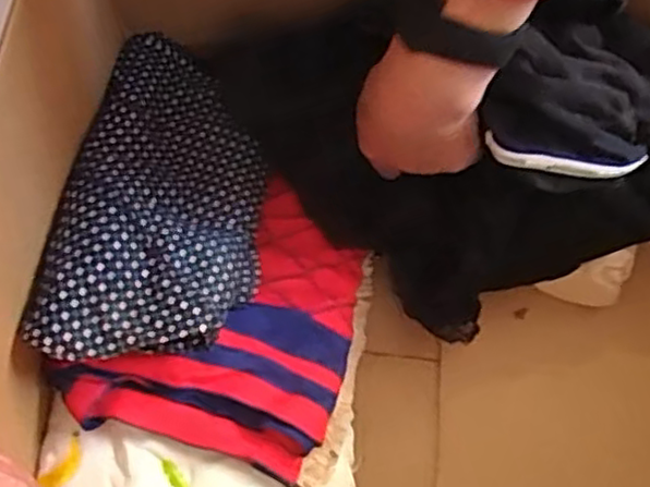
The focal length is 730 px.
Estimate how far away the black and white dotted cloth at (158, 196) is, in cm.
48.1
